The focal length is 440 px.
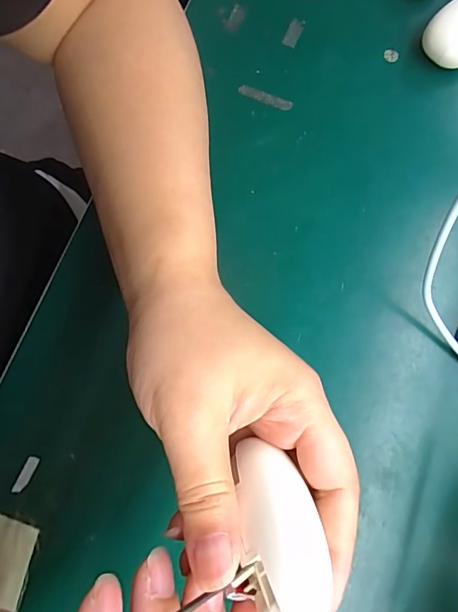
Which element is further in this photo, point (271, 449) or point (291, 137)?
point (291, 137)

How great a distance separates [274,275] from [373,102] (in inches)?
5.69

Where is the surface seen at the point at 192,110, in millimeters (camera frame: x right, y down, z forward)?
(-19, -105, 226)

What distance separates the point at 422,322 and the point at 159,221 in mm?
173

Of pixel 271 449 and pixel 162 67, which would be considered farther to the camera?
pixel 162 67

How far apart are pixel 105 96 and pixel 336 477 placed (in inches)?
8.20

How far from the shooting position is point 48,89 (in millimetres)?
1110

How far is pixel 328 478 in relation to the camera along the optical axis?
167mm

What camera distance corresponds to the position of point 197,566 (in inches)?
6.03

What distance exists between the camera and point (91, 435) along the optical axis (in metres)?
0.277

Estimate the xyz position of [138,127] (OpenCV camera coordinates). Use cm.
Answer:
(-4.4, -8.9, 21.5)

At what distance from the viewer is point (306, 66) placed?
0.957ft

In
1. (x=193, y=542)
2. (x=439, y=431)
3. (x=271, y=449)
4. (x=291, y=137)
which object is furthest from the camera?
(x=291, y=137)

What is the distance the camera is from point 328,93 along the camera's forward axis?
288mm

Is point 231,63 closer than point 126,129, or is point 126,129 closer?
point 126,129

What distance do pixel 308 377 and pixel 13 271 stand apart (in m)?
0.223

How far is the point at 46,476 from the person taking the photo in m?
0.278

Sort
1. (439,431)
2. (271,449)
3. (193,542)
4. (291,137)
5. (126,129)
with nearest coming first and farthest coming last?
1. (193,542)
2. (271,449)
3. (126,129)
4. (439,431)
5. (291,137)

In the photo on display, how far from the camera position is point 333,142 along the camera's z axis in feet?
0.943

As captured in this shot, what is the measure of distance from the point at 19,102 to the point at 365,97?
1.122 meters

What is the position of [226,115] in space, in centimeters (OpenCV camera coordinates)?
(-0.1, -13.4, 29.3)

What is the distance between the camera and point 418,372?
265mm

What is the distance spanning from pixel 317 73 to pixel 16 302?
0.263 meters
